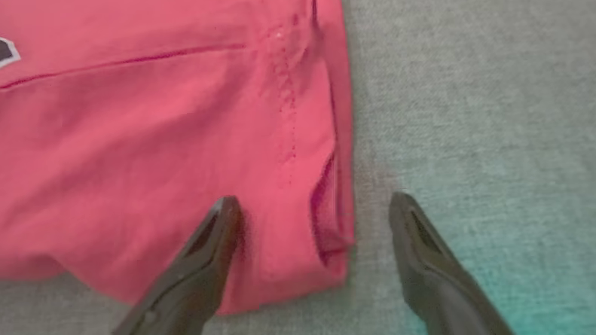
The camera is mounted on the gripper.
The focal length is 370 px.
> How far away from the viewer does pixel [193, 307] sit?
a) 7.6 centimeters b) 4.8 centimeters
a)
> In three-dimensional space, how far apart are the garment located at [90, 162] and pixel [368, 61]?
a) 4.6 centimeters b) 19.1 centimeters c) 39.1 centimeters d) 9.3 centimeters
d)
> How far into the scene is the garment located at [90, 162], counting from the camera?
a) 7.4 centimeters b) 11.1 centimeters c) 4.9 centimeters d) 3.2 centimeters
b)
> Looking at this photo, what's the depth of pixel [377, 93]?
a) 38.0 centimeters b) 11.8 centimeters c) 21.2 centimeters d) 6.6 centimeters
b)
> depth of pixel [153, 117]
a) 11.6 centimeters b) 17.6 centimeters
a)
